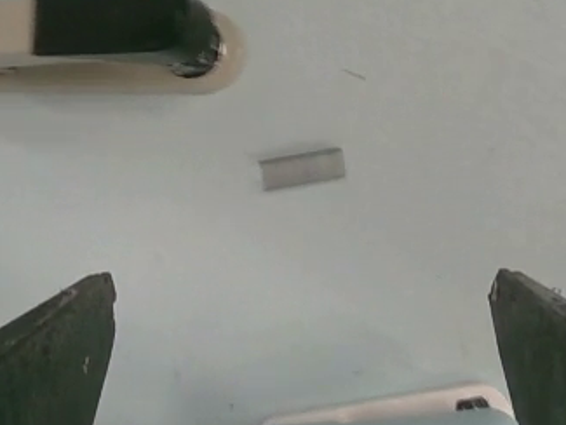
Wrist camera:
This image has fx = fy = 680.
point (157, 370) distance from lens (centimeters) = 29.8
point (526, 54) depth (from camera) (centimeters) = 27.3
point (361, 302) distance from lens (centimeters) = 28.6
straight-line distance point (540, 319) to point (526, 54) (centimeters) = 19.0
point (54, 265) depth (from camera) (centimeters) = 30.2
distance camera to point (295, 77) (centimeters) = 28.5
